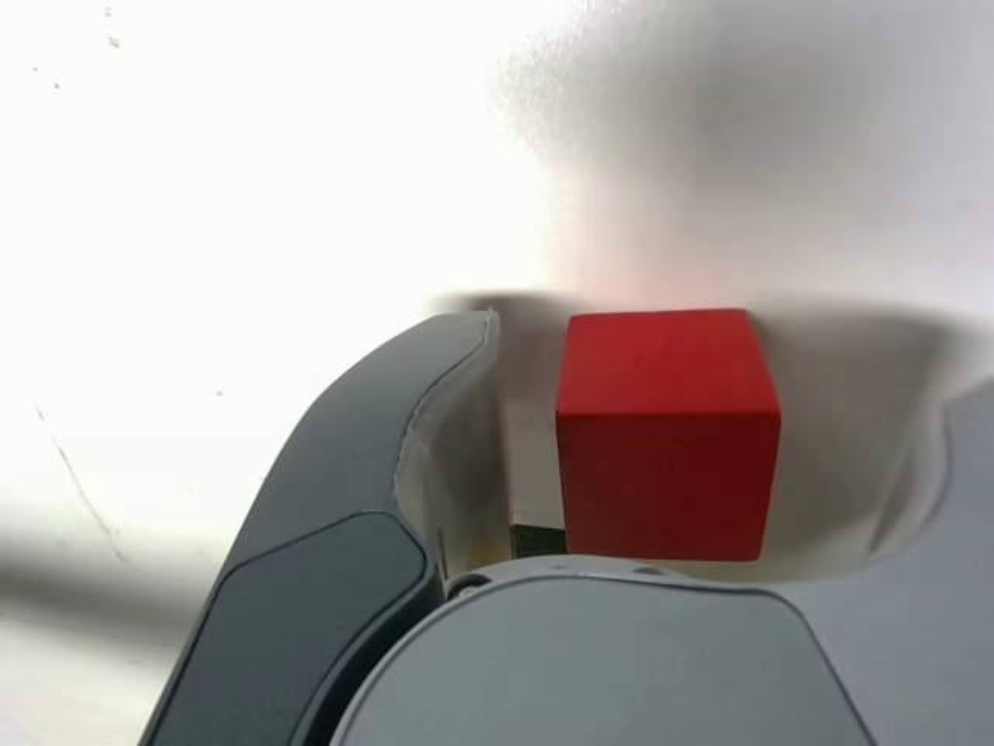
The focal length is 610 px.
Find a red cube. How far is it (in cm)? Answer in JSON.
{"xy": [668, 411], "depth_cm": 10.7}
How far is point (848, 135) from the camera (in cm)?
11.4
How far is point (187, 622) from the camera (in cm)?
25.7
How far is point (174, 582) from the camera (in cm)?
24.1
